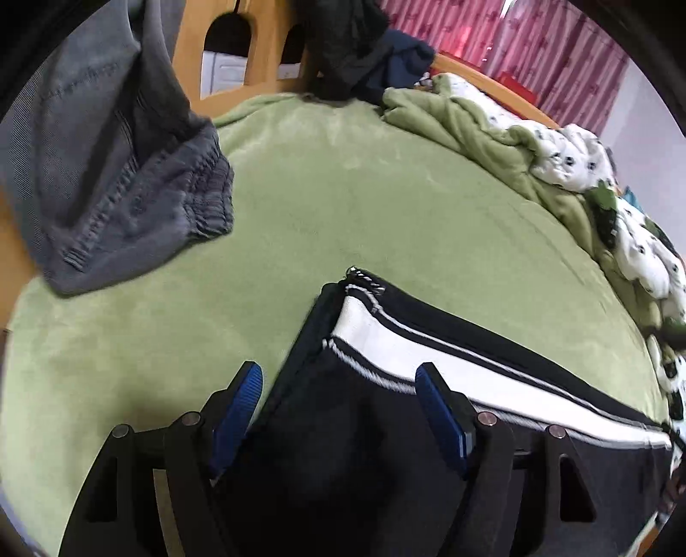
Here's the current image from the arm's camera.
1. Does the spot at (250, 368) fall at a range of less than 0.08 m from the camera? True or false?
false
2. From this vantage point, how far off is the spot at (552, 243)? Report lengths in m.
0.408
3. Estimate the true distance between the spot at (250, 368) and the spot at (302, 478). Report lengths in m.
0.070
